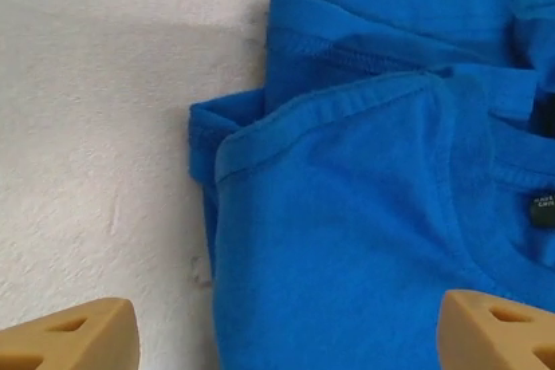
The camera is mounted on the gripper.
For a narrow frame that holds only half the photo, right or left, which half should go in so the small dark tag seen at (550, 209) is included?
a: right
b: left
a: right
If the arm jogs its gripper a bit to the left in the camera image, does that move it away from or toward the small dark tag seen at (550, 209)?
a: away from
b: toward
a: away from
